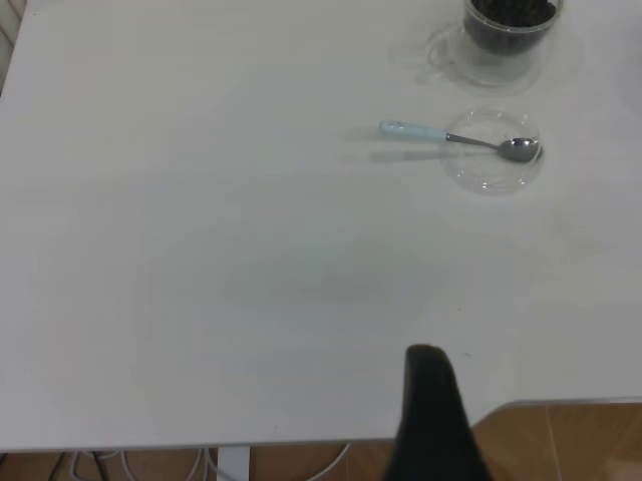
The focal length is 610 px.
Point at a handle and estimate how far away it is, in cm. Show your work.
Location: (388, 127)
Edge pixels: (379, 125), (445, 136)
Size in the image = sqrt((445 - 379)^2 + (136 - 125)^2) = 67 px
Physical size ≈ 6.0 cm
Depth = focal length * physical size / size in the image = 610 * 6.0 / 67 = 54.6 cm
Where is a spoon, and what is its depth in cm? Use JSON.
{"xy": [520, 149], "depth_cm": 54.5}
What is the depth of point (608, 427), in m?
1.139
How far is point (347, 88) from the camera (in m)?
0.585
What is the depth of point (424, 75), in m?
0.590
